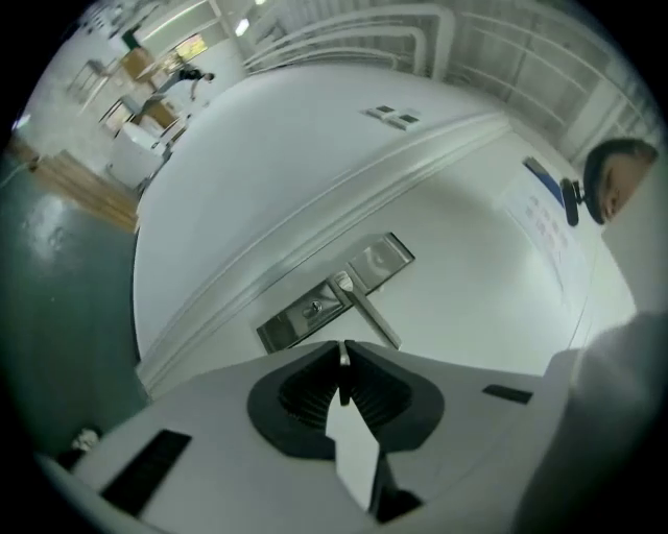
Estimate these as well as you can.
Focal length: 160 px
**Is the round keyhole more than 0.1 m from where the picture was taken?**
Yes

